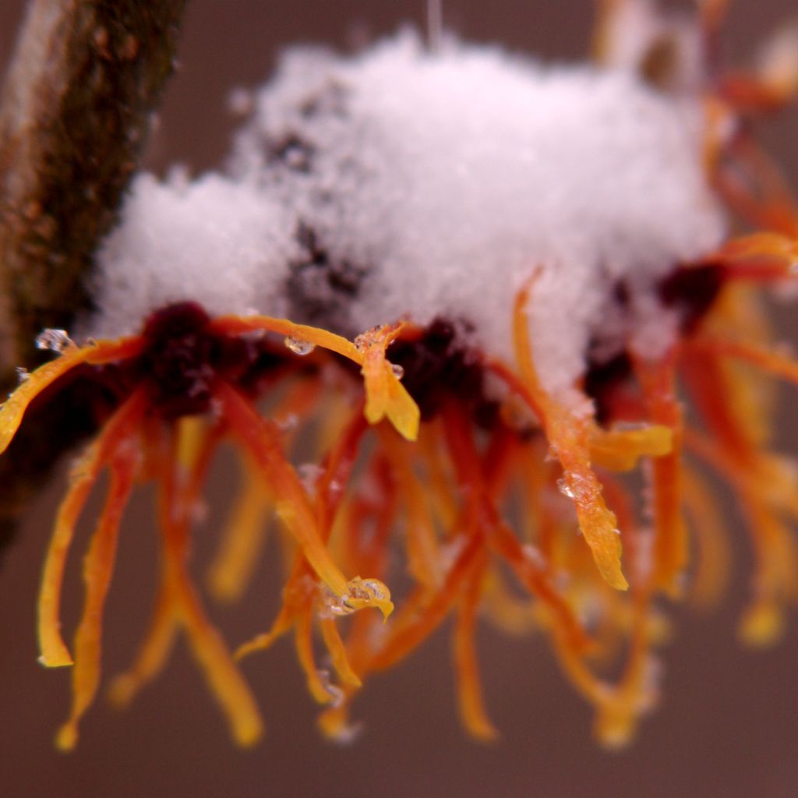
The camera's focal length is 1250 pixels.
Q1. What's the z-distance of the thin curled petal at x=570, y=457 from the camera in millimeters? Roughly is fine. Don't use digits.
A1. sixty millimetres

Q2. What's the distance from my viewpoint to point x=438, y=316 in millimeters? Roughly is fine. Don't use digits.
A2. sixty-six millimetres

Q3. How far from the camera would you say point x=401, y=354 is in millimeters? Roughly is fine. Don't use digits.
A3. sixty-five millimetres

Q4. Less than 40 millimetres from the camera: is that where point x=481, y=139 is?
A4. no

